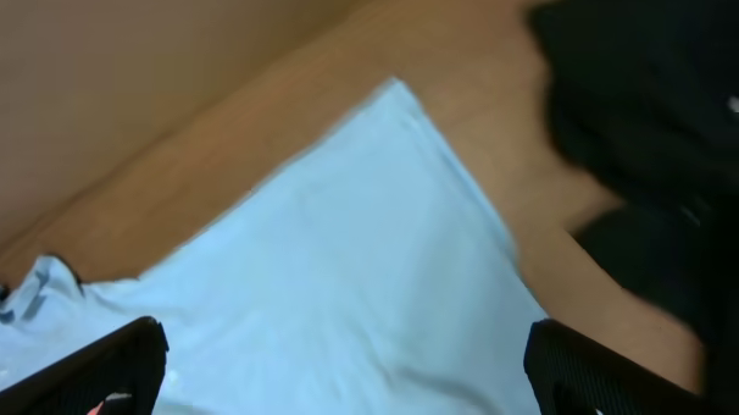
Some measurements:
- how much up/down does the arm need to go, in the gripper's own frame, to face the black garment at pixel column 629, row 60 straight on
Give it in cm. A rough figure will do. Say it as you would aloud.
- Up three centimetres.
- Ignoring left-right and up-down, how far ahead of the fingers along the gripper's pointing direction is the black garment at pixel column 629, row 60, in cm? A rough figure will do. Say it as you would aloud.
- Thirty centimetres.
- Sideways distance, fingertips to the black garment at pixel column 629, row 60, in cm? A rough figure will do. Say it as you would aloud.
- Right twenty-six centimetres.
